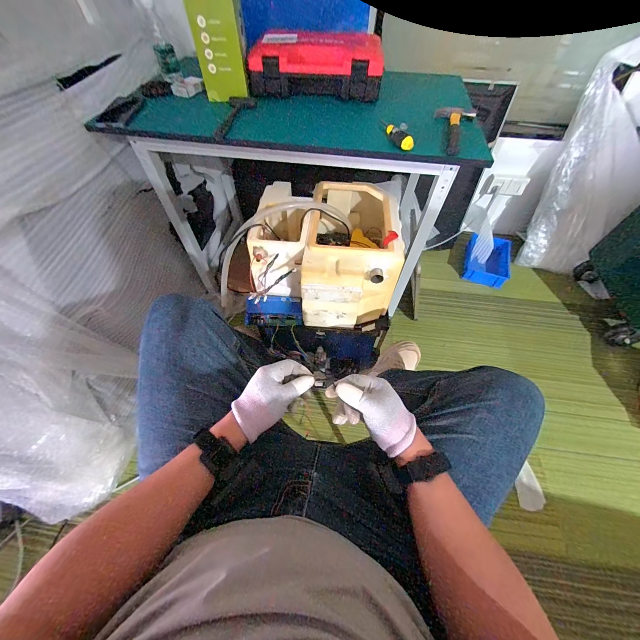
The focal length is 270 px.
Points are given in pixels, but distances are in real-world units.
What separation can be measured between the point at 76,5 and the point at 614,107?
1825 millimetres

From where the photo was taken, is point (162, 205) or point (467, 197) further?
point (467, 197)

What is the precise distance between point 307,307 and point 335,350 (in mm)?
249

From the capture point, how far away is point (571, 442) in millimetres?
991

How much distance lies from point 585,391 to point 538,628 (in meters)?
1.138

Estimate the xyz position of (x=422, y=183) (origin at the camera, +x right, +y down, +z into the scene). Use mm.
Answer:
(433, -575, 1159)

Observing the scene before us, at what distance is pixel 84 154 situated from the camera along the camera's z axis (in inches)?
28.05

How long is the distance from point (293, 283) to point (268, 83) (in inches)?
21.86

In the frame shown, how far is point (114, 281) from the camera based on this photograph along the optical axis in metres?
0.763

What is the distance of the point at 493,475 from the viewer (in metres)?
0.370

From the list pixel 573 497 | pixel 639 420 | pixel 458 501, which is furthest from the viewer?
pixel 639 420

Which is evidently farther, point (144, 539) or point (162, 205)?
point (162, 205)

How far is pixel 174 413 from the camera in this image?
1.292ft

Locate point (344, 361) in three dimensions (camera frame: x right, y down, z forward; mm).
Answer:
(83, 141, 927)

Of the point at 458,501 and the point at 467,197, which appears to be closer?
the point at 458,501

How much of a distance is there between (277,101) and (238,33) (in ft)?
0.533

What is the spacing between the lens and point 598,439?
0.992m

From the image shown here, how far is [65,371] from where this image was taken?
0.685 meters

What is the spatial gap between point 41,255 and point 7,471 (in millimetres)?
479

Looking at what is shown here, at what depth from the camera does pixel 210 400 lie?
16.34 inches

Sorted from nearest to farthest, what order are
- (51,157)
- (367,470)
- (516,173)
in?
(367,470), (51,157), (516,173)

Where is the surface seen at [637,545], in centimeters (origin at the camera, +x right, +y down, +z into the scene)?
(95.9, 68.3, 83.0)

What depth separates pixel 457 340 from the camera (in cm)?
118.5
